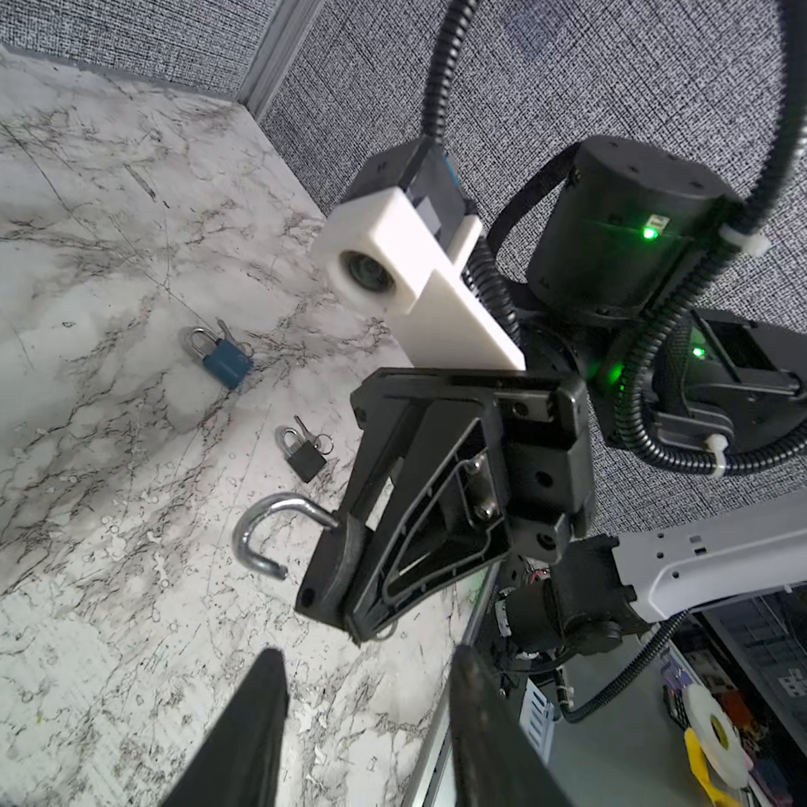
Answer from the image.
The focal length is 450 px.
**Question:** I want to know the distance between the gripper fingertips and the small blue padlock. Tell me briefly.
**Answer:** About 35.5 centimetres straight-line.

